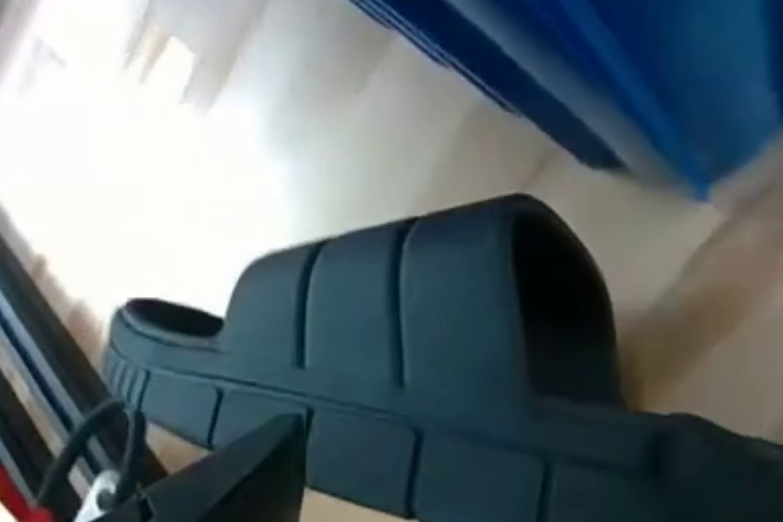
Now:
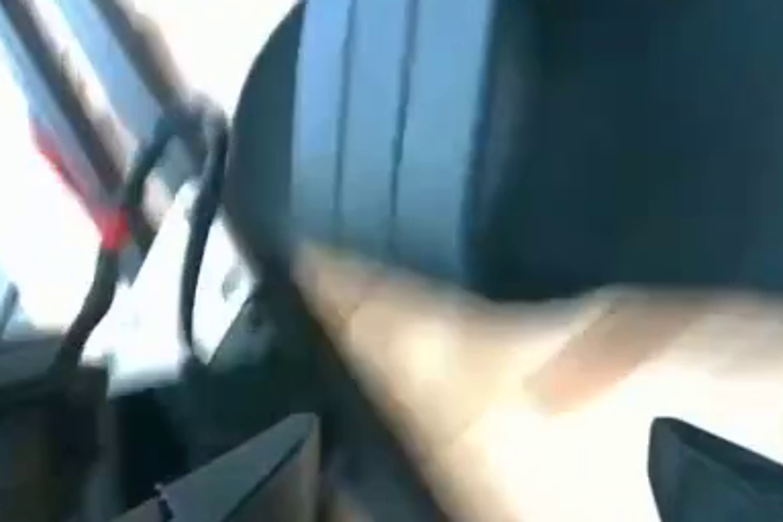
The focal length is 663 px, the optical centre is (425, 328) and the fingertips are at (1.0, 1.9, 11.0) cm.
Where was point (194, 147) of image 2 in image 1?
[110, 444]
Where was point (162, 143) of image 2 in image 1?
[83, 440]
